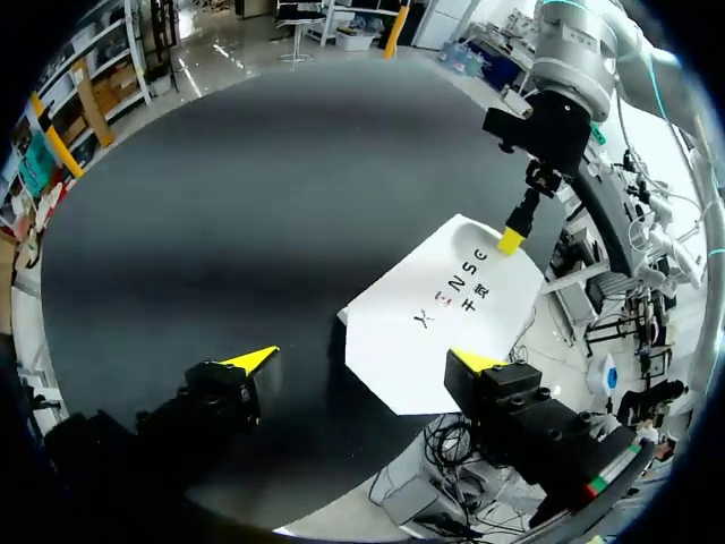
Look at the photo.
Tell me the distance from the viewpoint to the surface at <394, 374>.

Maybe 179 mm.

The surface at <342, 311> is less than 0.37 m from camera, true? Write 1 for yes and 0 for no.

1

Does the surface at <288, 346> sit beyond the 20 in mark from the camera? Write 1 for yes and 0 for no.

0

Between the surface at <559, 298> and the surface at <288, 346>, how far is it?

~1895 mm

